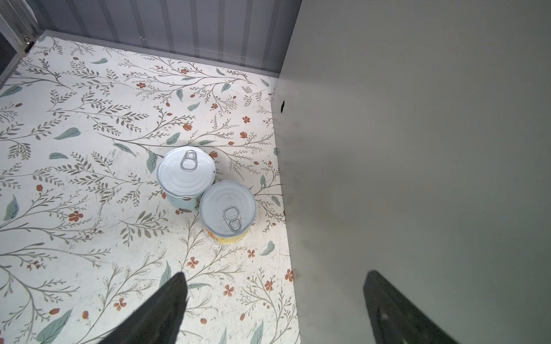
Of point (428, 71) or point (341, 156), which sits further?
point (341, 156)

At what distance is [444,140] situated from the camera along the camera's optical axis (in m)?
0.102

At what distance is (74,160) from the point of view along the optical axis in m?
0.292

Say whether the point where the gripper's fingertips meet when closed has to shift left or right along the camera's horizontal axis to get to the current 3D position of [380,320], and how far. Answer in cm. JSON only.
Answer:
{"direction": "right", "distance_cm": 4.6}

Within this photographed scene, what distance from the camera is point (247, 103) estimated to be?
436mm

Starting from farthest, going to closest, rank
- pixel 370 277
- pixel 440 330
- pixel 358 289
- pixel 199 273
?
1. pixel 199 273
2. pixel 358 289
3. pixel 370 277
4. pixel 440 330

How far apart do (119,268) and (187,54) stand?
0.456 meters

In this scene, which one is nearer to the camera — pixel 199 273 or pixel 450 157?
pixel 450 157

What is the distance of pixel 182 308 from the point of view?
9.1 centimetres

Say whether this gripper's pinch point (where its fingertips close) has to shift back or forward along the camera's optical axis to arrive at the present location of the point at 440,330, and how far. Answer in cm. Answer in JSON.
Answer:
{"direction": "back", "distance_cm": 3.3}

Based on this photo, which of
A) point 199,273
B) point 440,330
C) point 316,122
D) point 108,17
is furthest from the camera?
point 108,17

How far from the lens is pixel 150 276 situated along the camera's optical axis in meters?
0.254

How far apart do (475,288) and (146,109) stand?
46.2 centimetres

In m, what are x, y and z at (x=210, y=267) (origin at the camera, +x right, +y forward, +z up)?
(-0.093, 0.277, -0.128)

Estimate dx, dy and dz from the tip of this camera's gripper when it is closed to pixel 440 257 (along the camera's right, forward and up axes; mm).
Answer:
(90, 10, 8)

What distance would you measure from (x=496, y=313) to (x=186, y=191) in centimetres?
27.8

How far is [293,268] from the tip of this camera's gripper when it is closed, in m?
0.225

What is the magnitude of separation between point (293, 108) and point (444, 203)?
0.249 meters

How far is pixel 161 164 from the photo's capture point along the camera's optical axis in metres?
0.263

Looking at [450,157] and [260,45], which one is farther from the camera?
[260,45]

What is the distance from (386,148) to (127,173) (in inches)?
13.93

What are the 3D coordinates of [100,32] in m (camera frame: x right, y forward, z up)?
(-0.387, 0.425, 0.287)

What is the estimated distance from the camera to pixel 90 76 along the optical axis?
1.184 ft

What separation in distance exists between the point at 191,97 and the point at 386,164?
0.392 m

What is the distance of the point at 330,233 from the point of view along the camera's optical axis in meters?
0.207

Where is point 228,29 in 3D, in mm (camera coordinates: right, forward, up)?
(-109, 444, 307)

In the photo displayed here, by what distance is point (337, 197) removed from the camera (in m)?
0.196
